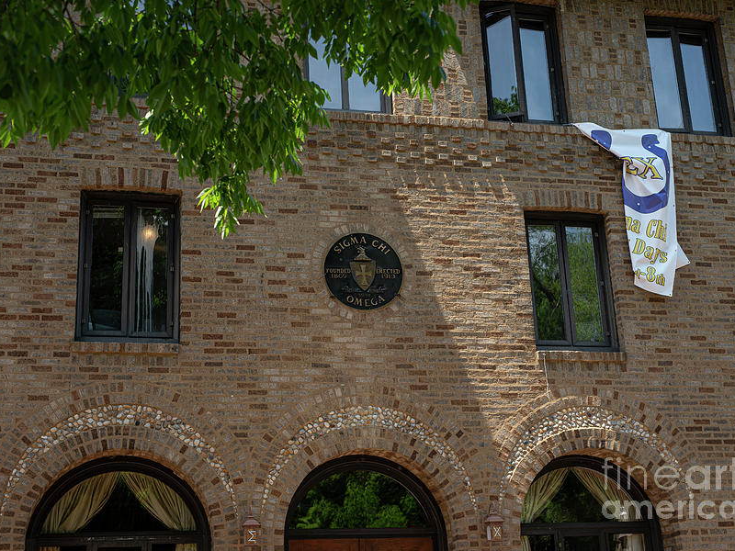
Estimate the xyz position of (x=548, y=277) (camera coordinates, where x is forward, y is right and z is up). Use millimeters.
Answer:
(11525, 2250, -29)

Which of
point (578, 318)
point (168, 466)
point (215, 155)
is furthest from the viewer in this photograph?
point (578, 318)

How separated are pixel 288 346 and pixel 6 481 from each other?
320 cm

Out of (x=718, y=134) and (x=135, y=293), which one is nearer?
(x=135, y=293)

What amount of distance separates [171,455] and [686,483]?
5939mm

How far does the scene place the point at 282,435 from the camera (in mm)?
9975

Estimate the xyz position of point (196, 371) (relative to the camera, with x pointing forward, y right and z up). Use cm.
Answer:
(998, -186, -104)

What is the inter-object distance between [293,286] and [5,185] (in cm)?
336

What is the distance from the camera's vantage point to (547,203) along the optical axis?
11572mm

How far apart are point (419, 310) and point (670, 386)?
3.19 m

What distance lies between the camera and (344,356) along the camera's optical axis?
34.2 ft

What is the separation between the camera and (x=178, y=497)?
9900mm

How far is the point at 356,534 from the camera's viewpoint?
33.7 ft

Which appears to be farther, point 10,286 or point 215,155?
point 10,286

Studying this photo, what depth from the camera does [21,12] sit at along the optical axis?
5.49m

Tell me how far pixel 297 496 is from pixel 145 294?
2.82m

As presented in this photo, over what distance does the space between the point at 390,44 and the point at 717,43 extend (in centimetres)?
824

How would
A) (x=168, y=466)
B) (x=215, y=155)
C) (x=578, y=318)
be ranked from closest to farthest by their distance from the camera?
(x=215, y=155)
(x=168, y=466)
(x=578, y=318)

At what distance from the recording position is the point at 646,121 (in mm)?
12244

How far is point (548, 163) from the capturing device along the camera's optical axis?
11800mm

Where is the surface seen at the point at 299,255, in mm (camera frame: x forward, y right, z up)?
(10656, -791, 228)

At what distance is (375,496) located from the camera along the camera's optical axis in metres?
10.5
